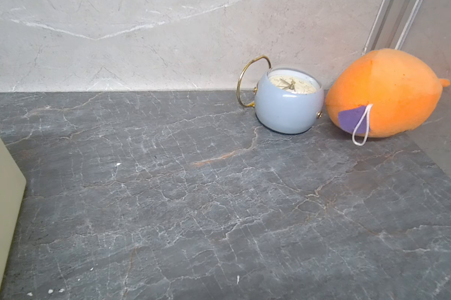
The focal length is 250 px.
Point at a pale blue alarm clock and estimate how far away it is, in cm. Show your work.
Position in the image: (287, 100)
Edges: (266, 127), (291, 68)
Span in pixels = sqrt((291 - 266)^2 + (127 - 68)^2) = 64 px
True span ≈ 8.0 cm
Distance from the camera = focal length * true span / span in pixels = 250 * 8.0 / 64 = 31.2 cm
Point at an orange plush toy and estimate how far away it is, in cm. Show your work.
Position in the image: (386, 89)
Edges: (345, 69), (420, 125)
Span in pixels = sqrt((420 - 345)^2 + (125 - 69)^2) = 94 px
True span ≈ 10.2 cm
Distance from the camera = focal length * true span / span in pixels = 250 * 10.2 / 94 = 27.1 cm
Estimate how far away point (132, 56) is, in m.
0.381
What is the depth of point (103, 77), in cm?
39.4
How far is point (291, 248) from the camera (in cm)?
21.7
